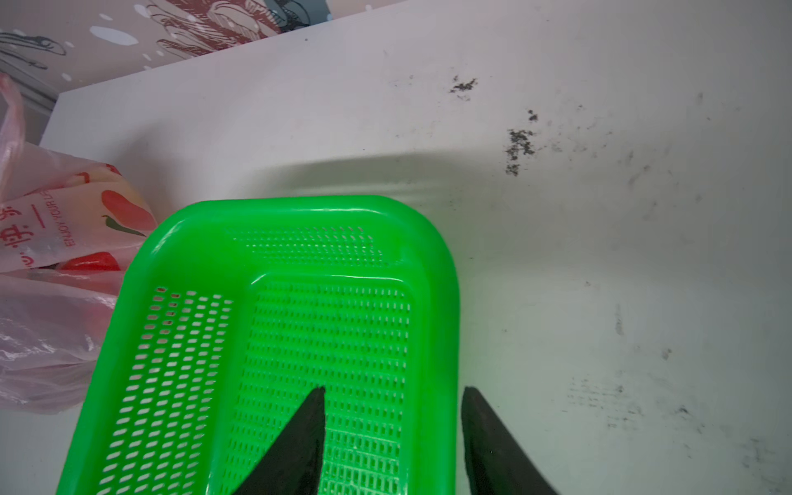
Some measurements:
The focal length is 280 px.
Prompt: The bright green perforated tray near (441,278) is on the left or the right of the end effector?
Response: Right, judging by the image.

Prompt: How far should I advance the hand so its fingertips are level with the bright green perforated tray?
Response: About 7.4 cm.

